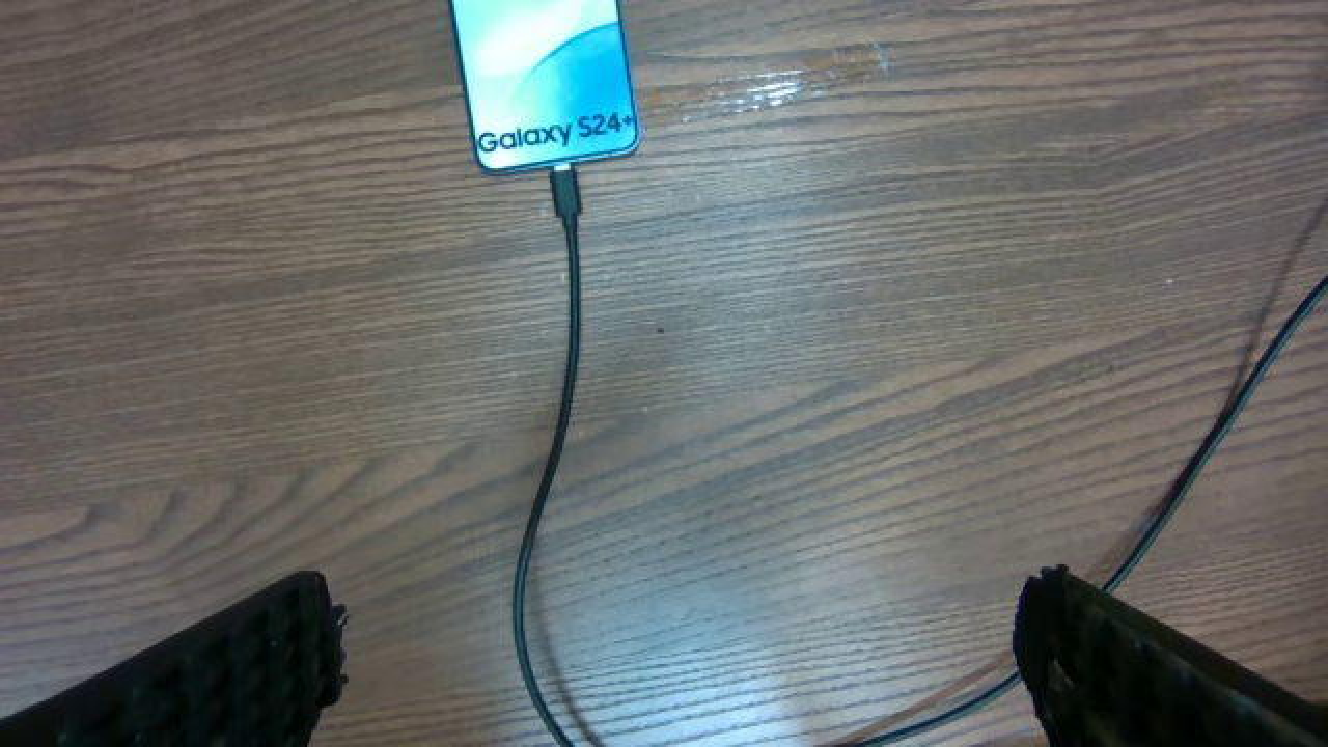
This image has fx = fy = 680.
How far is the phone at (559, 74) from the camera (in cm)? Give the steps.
Real span: about 7.3 cm
Endpoints: (465, 89), (627, 64)
Span in the image = sqrt((627 - 465)^2 + (89 - 64)^2) = 164 px
Distance = focal length * real span / span in the image = 680 * 7.3 / 164 = 30.3 cm
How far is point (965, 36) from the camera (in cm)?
31.1
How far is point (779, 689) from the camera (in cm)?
33.2
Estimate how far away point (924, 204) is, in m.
0.316
